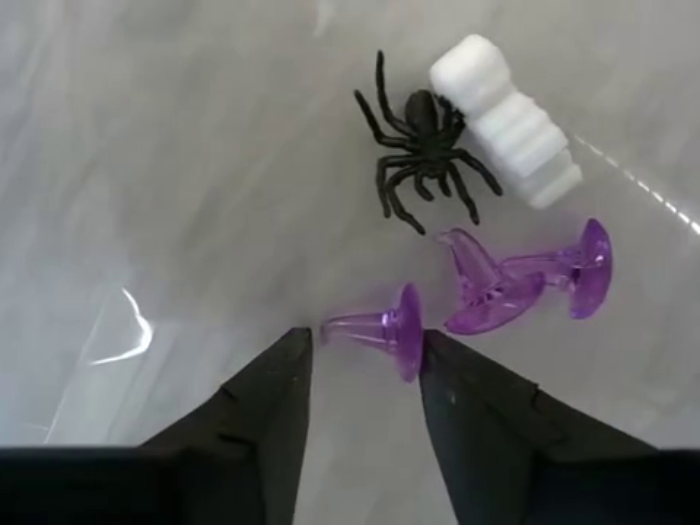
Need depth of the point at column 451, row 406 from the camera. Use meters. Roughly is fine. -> 0.09 meters
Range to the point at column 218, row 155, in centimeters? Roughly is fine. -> 9 centimeters
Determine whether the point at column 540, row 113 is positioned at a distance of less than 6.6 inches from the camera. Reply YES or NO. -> YES
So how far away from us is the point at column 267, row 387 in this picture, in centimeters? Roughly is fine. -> 7 centimeters
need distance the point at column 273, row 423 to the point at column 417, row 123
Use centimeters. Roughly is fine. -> 6 centimeters
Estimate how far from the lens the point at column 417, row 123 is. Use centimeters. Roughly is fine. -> 9 centimeters
